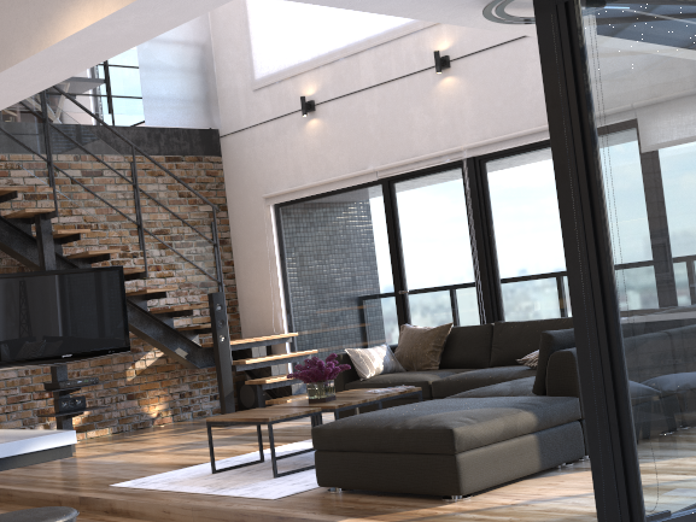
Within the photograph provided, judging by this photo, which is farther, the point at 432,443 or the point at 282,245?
the point at 282,245

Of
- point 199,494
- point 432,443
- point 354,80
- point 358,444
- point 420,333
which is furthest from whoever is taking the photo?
point 354,80

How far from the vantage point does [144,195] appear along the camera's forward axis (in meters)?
9.43

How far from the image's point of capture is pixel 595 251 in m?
3.82

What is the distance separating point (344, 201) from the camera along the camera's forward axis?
33.0ft

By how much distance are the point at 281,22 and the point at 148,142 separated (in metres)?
1.78

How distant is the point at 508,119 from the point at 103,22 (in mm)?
4720

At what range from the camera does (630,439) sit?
378cm

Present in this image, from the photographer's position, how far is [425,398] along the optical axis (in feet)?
25.3

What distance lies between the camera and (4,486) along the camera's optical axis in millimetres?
7279

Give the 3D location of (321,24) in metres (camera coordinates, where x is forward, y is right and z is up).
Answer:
(10.03, -0.25, 2.22)

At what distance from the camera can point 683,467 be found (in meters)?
3.65

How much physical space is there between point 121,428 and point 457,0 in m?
7.07

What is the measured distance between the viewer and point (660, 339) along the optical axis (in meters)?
3.69

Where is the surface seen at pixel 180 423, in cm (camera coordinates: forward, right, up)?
(1034, -162, -157)

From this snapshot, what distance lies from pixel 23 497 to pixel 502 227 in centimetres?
422

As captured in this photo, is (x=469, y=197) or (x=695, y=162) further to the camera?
(x=469, y=197)

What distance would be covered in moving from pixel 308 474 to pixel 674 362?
9.87 feet

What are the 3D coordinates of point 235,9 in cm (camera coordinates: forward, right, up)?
(1096, -115, 258)

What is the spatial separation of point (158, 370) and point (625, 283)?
7328 millimetres

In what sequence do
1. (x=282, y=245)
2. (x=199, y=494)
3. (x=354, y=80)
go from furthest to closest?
(x=282, y=245) → (x=354, y=80) → (x=199, y=494)

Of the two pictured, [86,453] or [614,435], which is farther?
[86,453]

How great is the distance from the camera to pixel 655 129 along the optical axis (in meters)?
3.66
